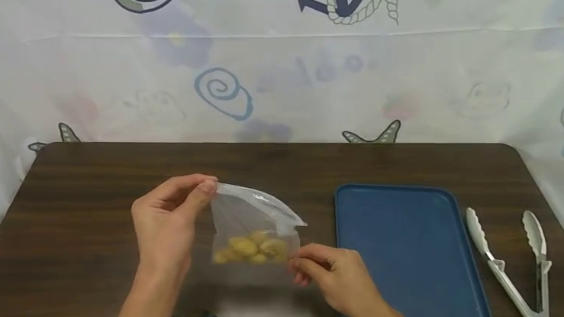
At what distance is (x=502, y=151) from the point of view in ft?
2.650

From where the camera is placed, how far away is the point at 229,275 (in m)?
0.579

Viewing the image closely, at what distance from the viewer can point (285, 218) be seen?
413 millimetres

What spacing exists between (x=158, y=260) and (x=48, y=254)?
35.3 centimetres

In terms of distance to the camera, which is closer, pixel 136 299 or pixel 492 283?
pixel 136 299

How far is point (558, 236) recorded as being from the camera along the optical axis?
651 millimetres

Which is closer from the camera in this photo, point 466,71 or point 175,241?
point 175,241

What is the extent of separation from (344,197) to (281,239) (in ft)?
0.853

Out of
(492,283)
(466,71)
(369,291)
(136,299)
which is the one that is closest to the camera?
(136,299)

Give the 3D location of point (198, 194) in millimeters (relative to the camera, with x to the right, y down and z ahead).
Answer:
(-90, 43, 385)

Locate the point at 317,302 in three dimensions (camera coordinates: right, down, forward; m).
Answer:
(0.054, 0.247, 0.550)

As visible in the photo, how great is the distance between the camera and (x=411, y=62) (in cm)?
65.8

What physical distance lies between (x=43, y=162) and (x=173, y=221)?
0.557 meters

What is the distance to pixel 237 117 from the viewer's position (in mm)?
741

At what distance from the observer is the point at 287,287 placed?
0.570 metres

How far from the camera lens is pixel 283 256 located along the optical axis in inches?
18.27

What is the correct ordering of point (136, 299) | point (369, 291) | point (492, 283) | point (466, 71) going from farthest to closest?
point (466, 71)
point (492, 283)
point (369, 291)
point (136, 299)

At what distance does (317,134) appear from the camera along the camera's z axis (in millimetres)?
789

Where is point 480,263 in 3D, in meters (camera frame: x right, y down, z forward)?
(0.324, 0.189, 0.599)

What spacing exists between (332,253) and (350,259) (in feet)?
0.078

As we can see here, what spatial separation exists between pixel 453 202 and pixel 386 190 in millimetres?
121

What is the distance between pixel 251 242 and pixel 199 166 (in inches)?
16.25

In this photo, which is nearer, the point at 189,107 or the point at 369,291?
the point at 369,291
